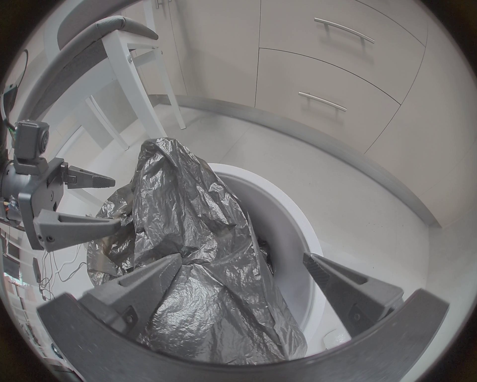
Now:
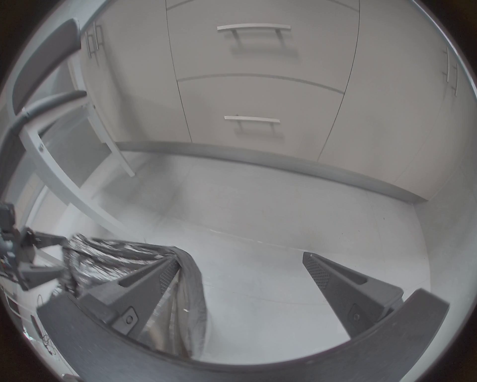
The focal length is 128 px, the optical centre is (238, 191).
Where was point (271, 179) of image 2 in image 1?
[319, 160]
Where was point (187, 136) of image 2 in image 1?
[251, 101]
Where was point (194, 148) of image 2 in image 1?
[250, 114]
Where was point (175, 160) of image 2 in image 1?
[228, 122]
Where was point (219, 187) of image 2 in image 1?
[273, 154]
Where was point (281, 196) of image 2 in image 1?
[326, 176]
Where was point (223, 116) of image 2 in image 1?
[295, 91]
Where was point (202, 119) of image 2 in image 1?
[274, 88]
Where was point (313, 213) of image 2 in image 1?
[350, 198]
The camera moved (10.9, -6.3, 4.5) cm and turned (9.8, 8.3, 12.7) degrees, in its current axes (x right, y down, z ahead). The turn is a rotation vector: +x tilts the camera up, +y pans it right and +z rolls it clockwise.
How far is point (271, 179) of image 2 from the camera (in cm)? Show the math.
Same point in image 1: (319, 160)
Lens distortion: too large to triangulate
Estimated depth ≈ 48.9 cm
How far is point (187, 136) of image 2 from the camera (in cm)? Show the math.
Same point in image 1: (251, 101)
Lens distortion: too large to triangulate
Estimated depth ≈ 44.4 cm
